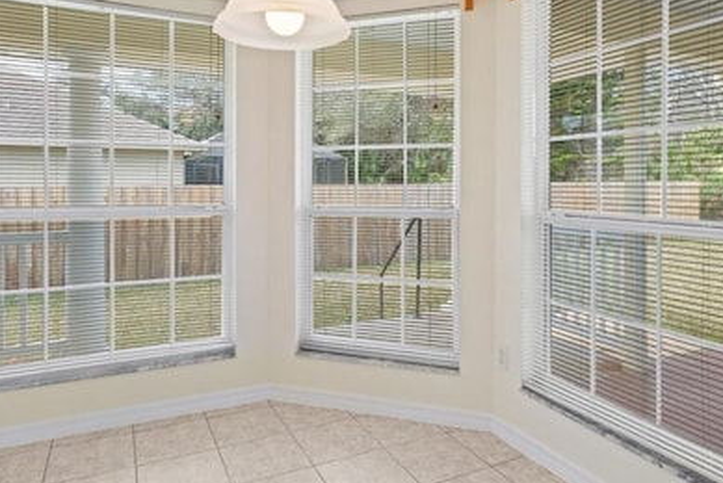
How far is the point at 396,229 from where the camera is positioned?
3098 mm

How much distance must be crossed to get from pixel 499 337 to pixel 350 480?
3.41 feet

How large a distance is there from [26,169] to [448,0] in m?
2.46

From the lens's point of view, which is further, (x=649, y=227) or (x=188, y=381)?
(x=188, y=381)

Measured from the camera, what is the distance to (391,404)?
3172mm

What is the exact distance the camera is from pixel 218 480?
255cm

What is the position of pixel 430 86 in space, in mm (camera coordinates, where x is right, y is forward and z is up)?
(397, 2922, 900)

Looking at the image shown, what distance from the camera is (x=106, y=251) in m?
3.01

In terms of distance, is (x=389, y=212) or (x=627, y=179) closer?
(x=627, y=179)

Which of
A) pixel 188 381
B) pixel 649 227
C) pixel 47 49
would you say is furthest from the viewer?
pixel 188 381

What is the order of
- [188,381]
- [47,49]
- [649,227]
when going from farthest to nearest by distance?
[188,381] > [47,49] > [649,227]

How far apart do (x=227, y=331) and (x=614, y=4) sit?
276 centimetres

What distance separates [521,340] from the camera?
275 cm

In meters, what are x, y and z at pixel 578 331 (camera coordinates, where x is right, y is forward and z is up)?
(1.01, 2.48, -0.41)

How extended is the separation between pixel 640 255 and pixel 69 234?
9.39ft

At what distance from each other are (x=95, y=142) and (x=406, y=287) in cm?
194

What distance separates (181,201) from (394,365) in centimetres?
159

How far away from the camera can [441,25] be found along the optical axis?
287cm

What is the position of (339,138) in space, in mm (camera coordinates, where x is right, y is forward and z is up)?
(-134, 3143, 638)

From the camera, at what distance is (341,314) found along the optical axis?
330cm

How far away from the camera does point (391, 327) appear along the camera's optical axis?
3.19 metres

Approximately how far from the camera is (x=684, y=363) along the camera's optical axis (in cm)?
202
